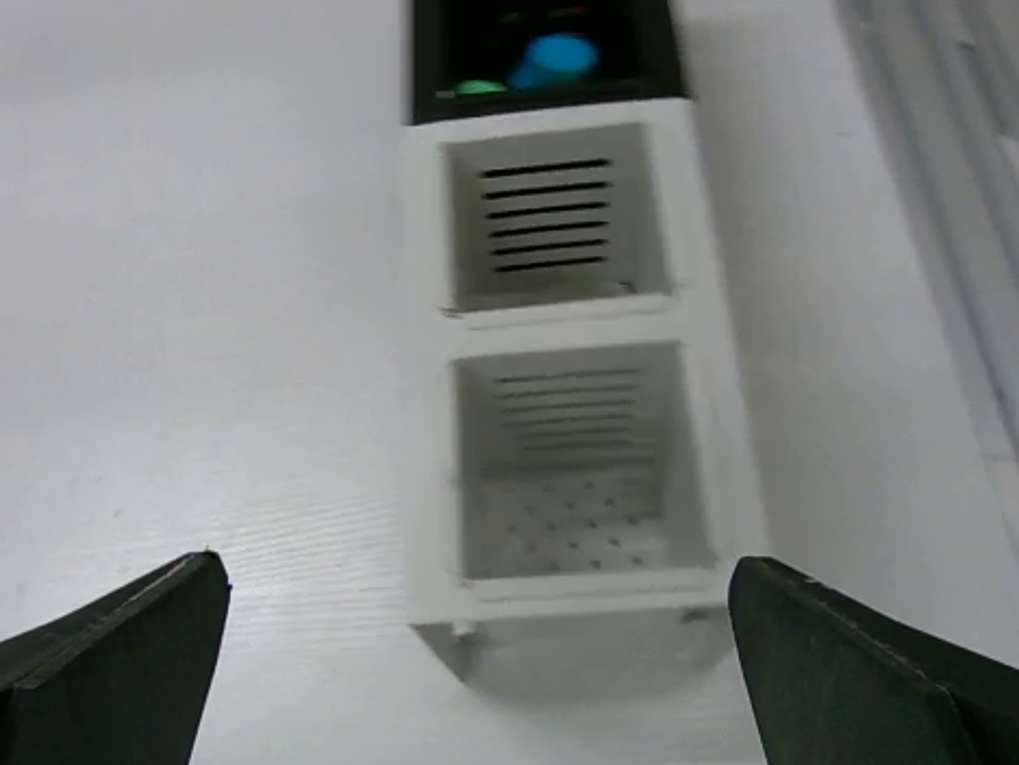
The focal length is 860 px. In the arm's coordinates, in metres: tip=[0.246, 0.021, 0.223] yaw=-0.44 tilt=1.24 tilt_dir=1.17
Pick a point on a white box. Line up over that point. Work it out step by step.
White box: pixel (476, 568)
Where the gripper would land: (531, 703)
Error right in the image ≈ -0.011 m
Error up in the image ≈ 0.029 m
Image right, in the arm's axes = (cos(yaw), sin(yaw)) = (cos(-0.44), sin(-0.44)) = (0.905, -0.426)
Image up, in the arm's axes = (-sin(yaw), cos(yaw)) = (0.426, 0.905)
Move = error right * image right + error up * image up = -0.011 * (0.905, -0.426) + 0.029 * (0.426, 0.905) = (0.002, 0.031) m
Target = tip + move = (0.246, 0.021) + (0.002, 0.031) = (0.248, 0.052) m
Distance to move = sqrt(0.002^2 + 0.031^2) = 0.031 m
Lined up to begin with (within 0.02 m)? 0.031 >= 0.02, so no
